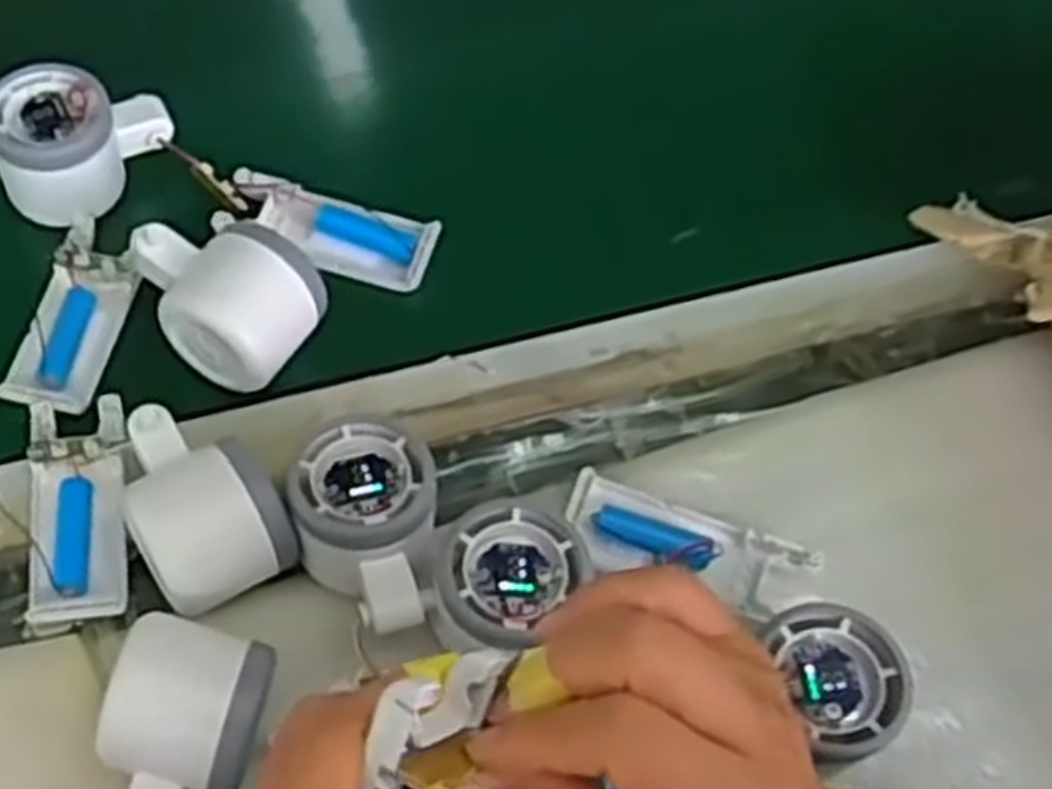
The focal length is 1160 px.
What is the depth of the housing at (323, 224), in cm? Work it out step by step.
Opposite edges: (232, 181), (439, 239)
Real size: about 10.6 cm
Apparent size = sqrt((439 - 232)^2 + (239 - 181)^2) = 215 px
Distance = focal length * real size / apparent size = 1160 * 10.6 / 215 = 57.2 cm
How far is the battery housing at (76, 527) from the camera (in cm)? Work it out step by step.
Opposite edges: (102, 396), (100, 620)
Real size: about 9.5 cm
Apparent size = sqrt((102 - 100)^2 + (620 - 396)^2) = 224 px
Distance = focal length * real size / apparent size = 1160 * 9.5 / 224 = 49.2 cm
